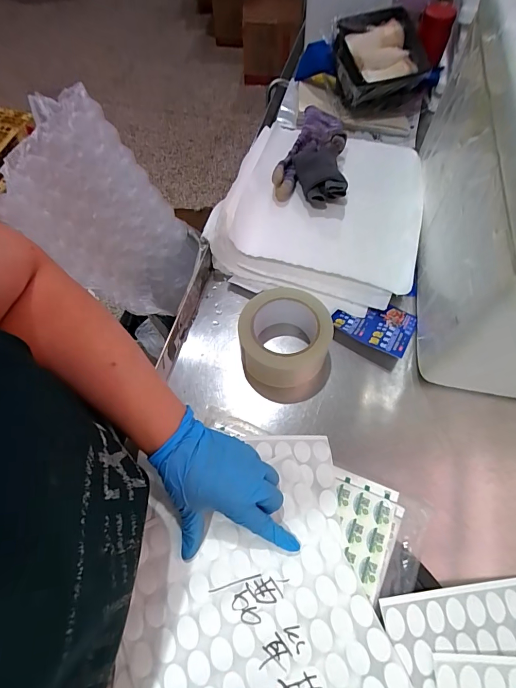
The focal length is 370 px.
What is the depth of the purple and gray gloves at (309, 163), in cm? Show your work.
Endpoints: (313, 106), (313, 206)
True span ≈ 15.1 cm
Apparent span = 206 − 106 = 100 px
Depth = focal length × true span / apparent span = 370 × 15.1 / 100 = 55.9 cm
